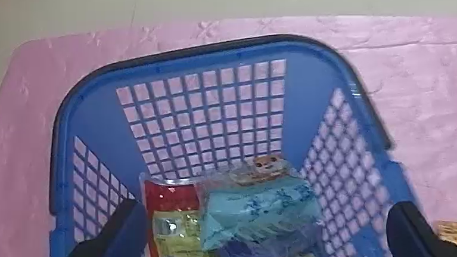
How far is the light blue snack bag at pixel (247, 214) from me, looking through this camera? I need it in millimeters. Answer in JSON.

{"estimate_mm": 224}

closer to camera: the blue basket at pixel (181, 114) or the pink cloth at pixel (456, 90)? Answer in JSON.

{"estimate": "blue basket"}

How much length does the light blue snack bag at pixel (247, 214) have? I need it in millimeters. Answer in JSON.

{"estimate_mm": 76}

